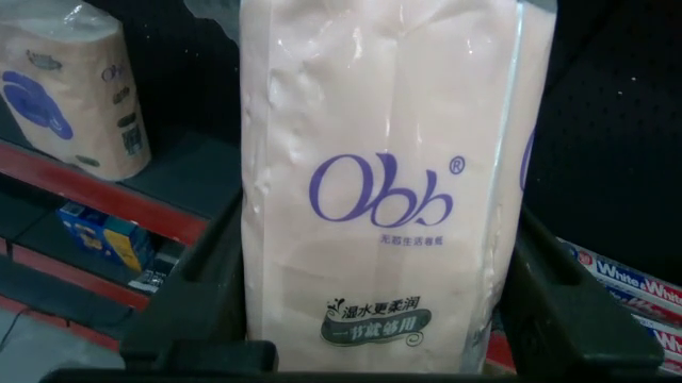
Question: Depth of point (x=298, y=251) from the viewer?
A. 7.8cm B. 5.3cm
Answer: A. 7.8cm

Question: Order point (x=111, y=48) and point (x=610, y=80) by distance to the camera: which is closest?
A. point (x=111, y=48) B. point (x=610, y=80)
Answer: A. point (x=111, y=48)

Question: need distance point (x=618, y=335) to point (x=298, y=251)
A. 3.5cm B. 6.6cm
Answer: B. 6.6cm

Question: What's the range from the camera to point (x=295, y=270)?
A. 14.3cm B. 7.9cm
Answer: B. 7.9cm

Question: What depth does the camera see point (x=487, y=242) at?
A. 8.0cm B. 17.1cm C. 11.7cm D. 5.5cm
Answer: A. 8.0cm

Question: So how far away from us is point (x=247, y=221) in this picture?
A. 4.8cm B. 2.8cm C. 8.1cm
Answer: C. 8.1cm

